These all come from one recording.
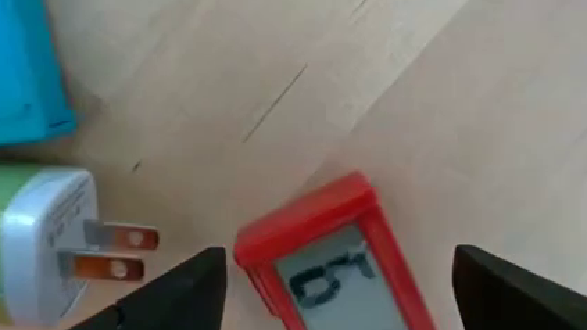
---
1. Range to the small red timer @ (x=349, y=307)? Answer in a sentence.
The range from the camera to the small red timer @ (x=349, y=307) is 11.0 centimeters.
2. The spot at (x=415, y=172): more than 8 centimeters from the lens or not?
yes
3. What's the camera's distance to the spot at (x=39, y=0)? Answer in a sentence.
Along the camera's viewing axis, the spot at (x=39, y=0) is 9.7 centimeters out.
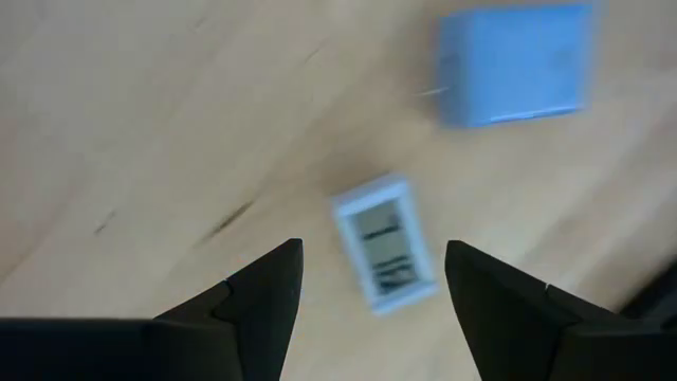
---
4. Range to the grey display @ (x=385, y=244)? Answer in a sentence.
Measured from the camera, the grey display @ (x=385, y=244) is 15.9 centimeters away.
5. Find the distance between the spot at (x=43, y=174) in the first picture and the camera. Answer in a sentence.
The depth of the spot at (x=43, y=174) in the first picture is 9.5 centimeters.
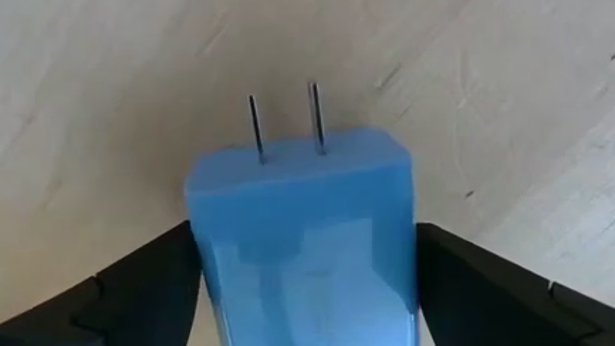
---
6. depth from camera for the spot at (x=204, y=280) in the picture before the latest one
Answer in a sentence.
The spot at (x=204, y=280) in the picture before the latest one lies at roughly 15.8 centimeters from the camera.
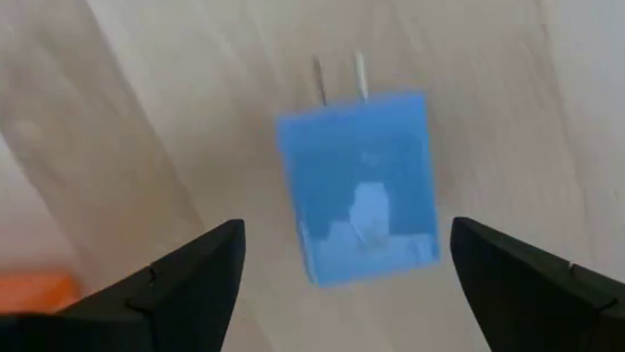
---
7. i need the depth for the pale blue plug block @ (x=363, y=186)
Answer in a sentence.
The camera is separated from the pale blue plug block @ (x=363, y=186) by 11.6 centimeters.
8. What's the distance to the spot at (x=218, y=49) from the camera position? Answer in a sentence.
The camera is separated from the spot at (x=218, y=49) by 12.7 centimeters.
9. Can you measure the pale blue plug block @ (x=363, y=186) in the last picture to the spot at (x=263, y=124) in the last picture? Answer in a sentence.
Measured in 3D, the distance from the pale blue plug block @ (x=363, y=186) in the last picture to the spot at (x=263, y=124) in the last picture is 4.4 centimeters.
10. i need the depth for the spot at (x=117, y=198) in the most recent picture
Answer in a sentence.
The spot at (x=117, y=198) in the most recent picture has a depth from the camera of 13.7 centimeters.
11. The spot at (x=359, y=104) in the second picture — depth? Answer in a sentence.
The range from the camera to the spot at (x=359, y=104) in the second picture is 15.2 centimeters.
